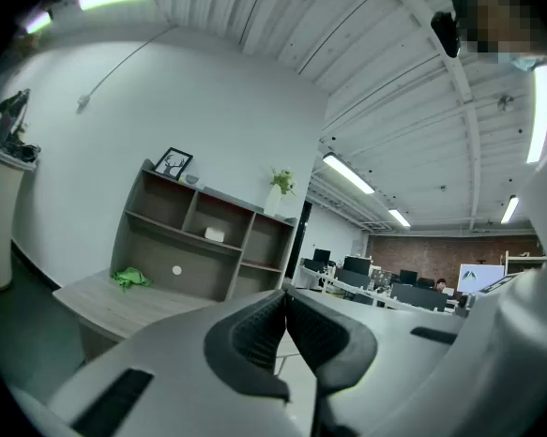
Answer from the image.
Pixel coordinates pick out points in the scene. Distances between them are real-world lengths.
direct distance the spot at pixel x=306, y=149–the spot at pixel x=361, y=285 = 2.38 m
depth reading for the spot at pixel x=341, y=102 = 1.31 m
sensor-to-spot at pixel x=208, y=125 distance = 0.78 m
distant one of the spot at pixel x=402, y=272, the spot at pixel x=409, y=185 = the spot at pixel x=402, y=272
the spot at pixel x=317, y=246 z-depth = 3.93 m
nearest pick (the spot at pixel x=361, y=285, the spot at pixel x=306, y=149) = the spot at pixel x=306, y=149
